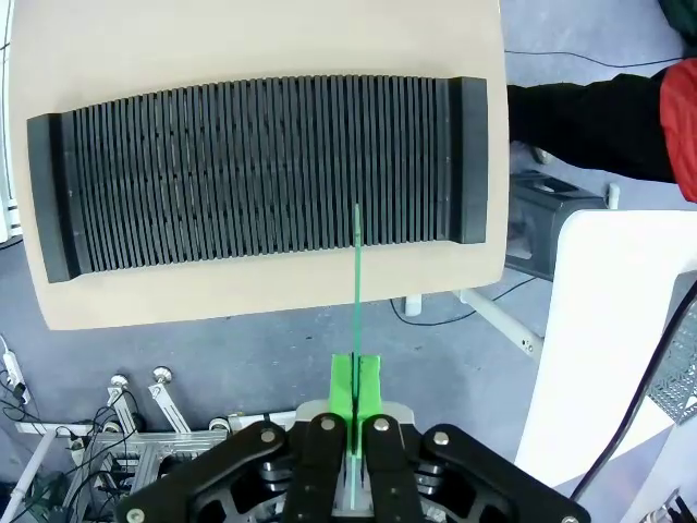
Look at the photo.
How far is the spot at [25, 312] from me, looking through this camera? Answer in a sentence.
The estimated depth of the spot at [25, 312] from the camera is 121.5 cm.
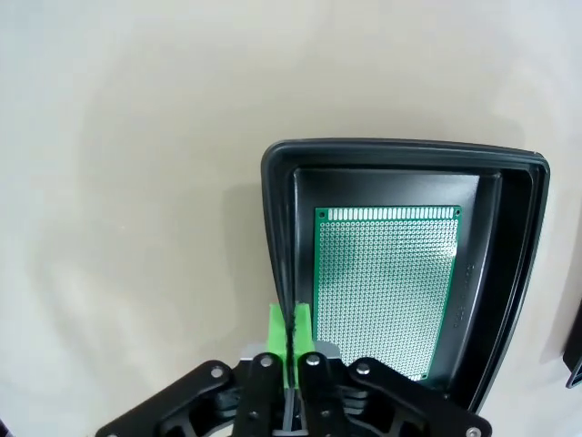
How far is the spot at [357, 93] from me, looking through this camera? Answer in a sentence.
The estimated depth of the spot at [357, 93] from the camera is 14.4 cm.
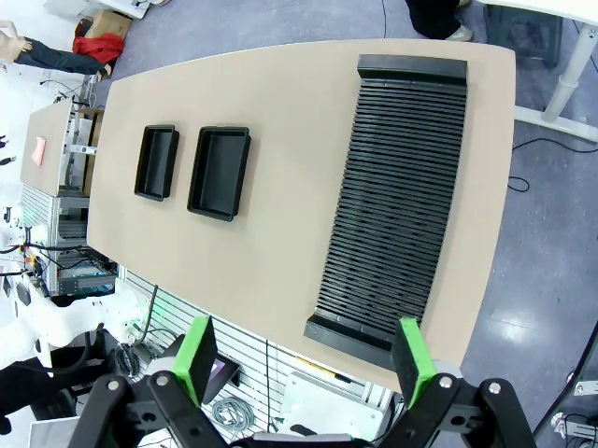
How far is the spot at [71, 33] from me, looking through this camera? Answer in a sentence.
The estimated depth of the spot at [71, 33] from the camera is 264.3 cm.
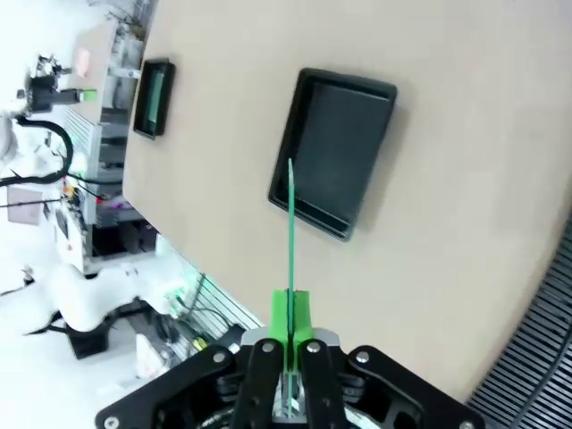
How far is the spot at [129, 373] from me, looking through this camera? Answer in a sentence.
The estimated depth of the spot at [129, 373] from the camera is 235.8 cm.
